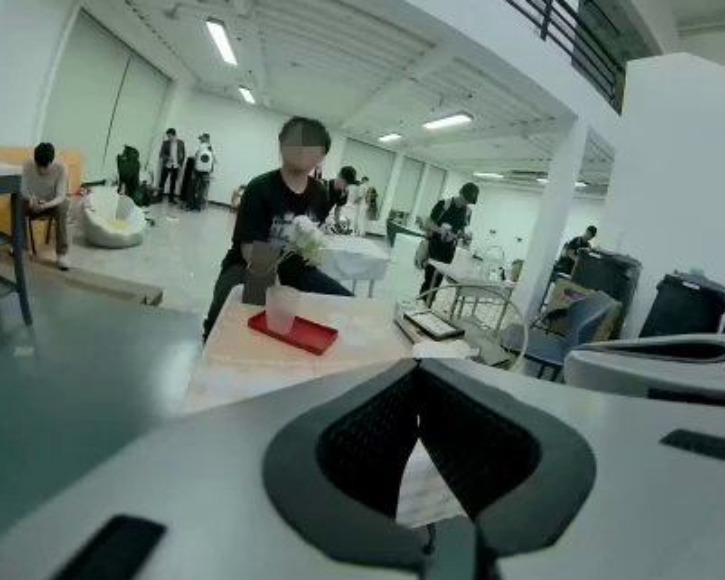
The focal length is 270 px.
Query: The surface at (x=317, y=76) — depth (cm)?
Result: 345.0 cm
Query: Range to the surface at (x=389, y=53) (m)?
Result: 2.260 m
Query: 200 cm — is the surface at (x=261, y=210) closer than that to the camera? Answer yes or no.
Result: yes
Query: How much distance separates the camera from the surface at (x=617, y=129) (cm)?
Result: 201.9 cm
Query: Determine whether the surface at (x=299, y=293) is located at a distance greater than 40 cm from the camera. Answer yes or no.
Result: yes
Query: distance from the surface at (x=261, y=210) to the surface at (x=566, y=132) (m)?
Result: 2.963 m
